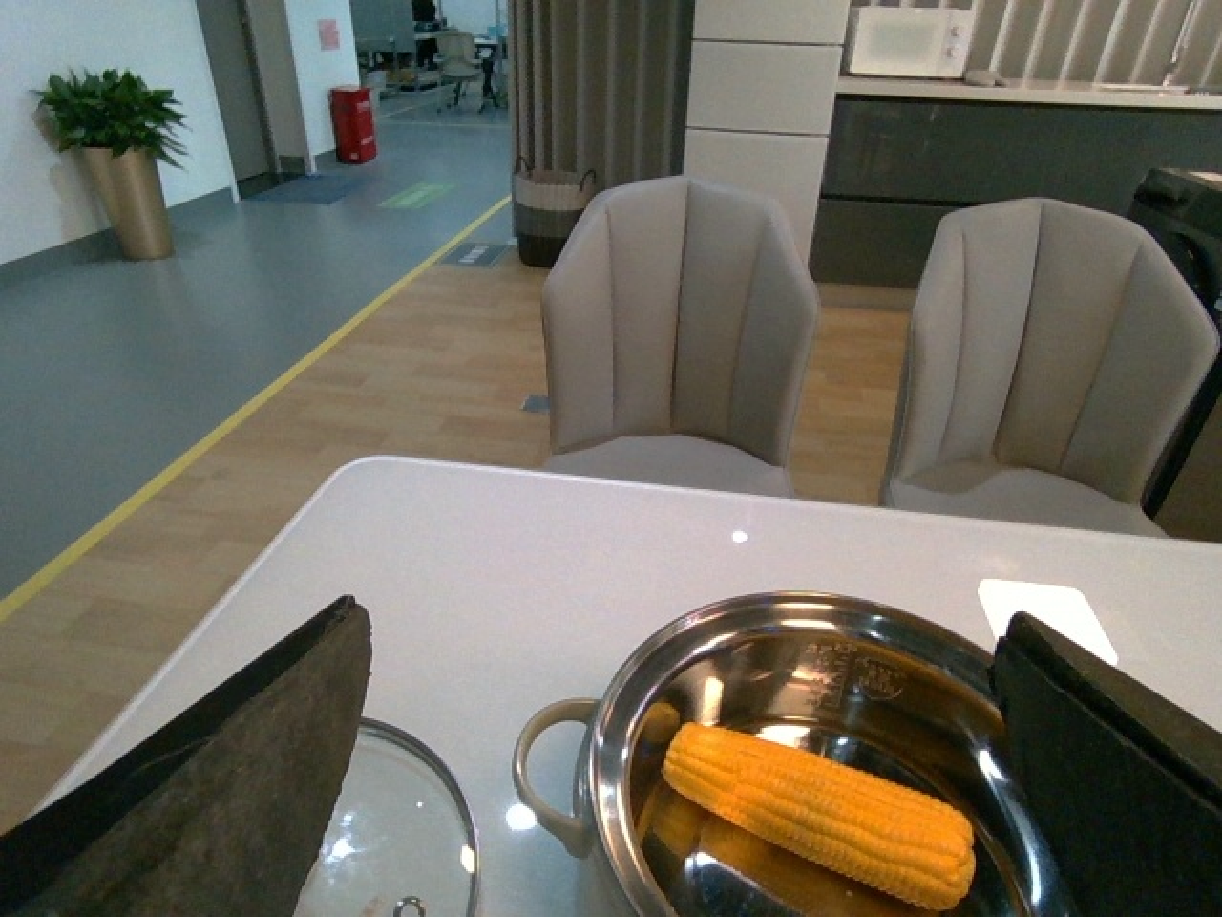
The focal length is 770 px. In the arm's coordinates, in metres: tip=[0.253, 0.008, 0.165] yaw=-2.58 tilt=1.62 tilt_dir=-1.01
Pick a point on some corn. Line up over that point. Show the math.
Corn: pixel (820, 812)
Going straight down, the gripper lands: below the picture
Error right in the picture ≈ 0.108 m
Error up in the picture ≈ 0.185 m
Picture right, in the arm's axes = (cos(yaw), sin(yaw)) = (cos(-2.58), sin(-2.58)) = (-0.846, -0.533)
Picture up, in the arm's axes = (-sin(yaw), cos(yaw)) = (0.533, -0.846)
Move = error right × picture right + error up × picture up = 0.108 × (-0.846, -0.533) + 0.185 × (0.533, -0.846) = (0.007, -0.214) m
Goal = tip + move = (0.253, 0.008) + (0.007, -0.214) = (0.260, -0.206) m
Distance to move = √(0.007² + (-0.214)²) = 0.214 m
Already lined up (within 0.02 m)? 0.214 ≥ 0.02, so no
